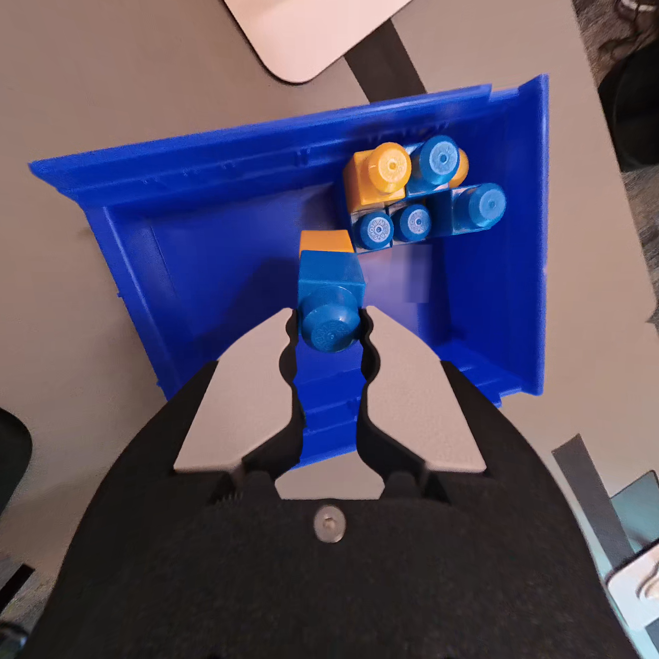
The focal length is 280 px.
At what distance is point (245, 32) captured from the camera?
0.21 m

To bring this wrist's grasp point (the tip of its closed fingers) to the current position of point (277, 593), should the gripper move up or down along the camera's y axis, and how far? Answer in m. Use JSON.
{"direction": "down", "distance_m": 0.048}

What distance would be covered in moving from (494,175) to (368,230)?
0.329ft

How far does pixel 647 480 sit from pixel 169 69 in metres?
0.82

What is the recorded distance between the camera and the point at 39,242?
22.6 centimetres

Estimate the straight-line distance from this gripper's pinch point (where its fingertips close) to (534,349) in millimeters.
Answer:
170

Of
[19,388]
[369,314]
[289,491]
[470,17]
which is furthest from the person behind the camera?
[289,491]

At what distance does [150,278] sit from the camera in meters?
0.22

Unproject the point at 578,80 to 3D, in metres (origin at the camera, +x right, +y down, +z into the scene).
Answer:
(0.232, -0.232, 0.258)

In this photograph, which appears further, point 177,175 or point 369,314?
point 177,175

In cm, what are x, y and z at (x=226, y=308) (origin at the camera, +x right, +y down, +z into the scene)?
(-9.8, -2.0, 26.2)

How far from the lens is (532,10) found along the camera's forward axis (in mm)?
237

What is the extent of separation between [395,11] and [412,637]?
1.145 feet

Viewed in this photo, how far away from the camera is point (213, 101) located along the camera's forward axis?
220 millimetres

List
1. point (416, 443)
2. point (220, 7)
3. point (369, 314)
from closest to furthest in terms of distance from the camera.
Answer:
point (416, 443) < point (369, 314) < point (220, 7)

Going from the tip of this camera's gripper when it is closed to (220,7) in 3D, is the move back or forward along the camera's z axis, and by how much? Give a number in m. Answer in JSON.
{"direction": "forward", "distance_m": 0.062}

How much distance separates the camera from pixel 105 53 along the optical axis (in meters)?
0.20

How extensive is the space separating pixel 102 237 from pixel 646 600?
1049 millimetres

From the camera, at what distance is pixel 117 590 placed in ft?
0.14

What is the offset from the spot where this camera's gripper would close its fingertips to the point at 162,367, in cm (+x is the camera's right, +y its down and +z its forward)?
(-13.3, 3.9, 7.5)

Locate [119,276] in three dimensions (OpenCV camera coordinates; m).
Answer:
(-0.150, -0.038, 0.197)

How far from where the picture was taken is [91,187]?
15.9 cm

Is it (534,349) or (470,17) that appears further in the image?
(470,17)

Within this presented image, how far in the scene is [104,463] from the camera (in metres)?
0.28

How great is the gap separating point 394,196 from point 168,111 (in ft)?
0.63

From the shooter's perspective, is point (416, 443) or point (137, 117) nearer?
point (416, 443)

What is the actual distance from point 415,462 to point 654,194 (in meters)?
1.71
